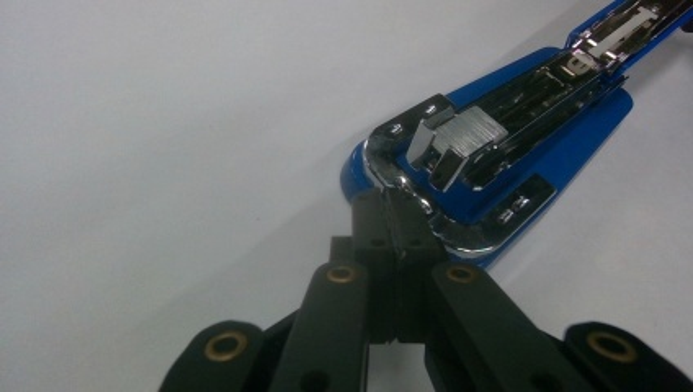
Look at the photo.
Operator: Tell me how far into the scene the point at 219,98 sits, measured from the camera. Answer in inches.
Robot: 5.3
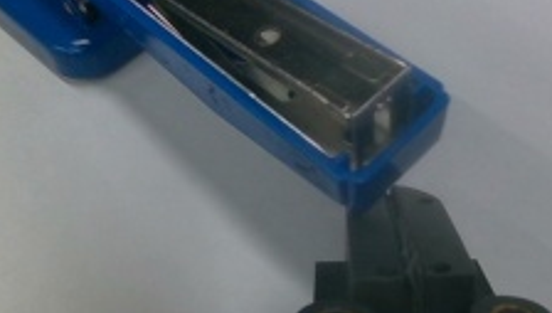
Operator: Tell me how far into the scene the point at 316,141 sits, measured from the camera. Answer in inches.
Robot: 3.7
